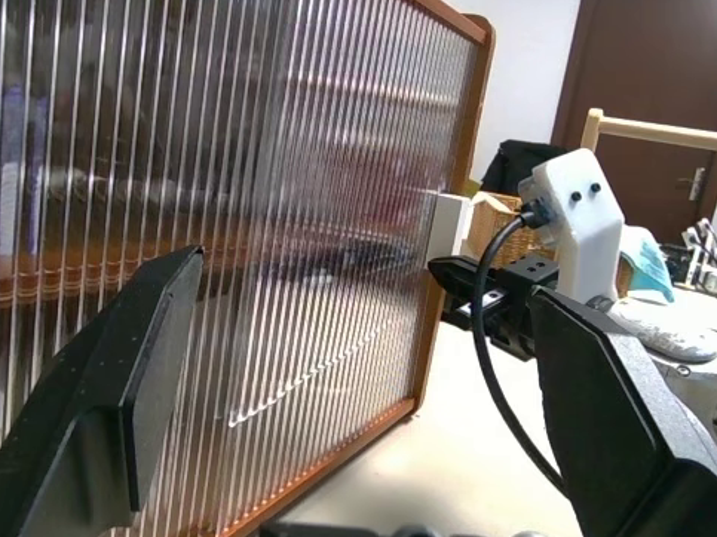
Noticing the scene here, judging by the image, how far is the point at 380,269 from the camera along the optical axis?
380 mm

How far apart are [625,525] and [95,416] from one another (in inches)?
2.71

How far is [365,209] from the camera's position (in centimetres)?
34.2

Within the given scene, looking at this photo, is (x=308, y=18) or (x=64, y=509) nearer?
(x=64, y=509)

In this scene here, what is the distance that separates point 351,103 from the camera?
11.80 inches

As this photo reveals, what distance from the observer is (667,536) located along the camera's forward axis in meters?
0.076

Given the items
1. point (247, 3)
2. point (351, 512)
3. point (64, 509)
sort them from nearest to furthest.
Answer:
point (64, 509) < point (247, 3) < point (351, 512)

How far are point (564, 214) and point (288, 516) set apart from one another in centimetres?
24.5

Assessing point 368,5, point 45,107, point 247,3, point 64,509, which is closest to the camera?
point 64,509

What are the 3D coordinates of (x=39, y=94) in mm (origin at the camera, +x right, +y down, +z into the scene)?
(-93, -51, 162)

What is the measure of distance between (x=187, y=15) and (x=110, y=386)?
0.556 ft

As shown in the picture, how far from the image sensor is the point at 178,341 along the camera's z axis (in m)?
0.091

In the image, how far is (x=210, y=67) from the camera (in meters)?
0.214

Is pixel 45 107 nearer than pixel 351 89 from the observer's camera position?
Yes

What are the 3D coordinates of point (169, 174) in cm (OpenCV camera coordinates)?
(-7.0, -3.5, 21.2)

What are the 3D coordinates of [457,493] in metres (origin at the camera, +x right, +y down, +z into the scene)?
(0.069, 0.157, 0.420)

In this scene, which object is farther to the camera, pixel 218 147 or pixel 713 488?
pixel 218 147

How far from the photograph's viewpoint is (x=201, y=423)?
27.0 centimetres

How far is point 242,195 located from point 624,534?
0.199m

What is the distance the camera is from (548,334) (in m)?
0.107

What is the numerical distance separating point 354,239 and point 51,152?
192 mm

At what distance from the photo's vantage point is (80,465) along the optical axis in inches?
2.66

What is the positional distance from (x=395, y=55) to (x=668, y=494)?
0.959ft
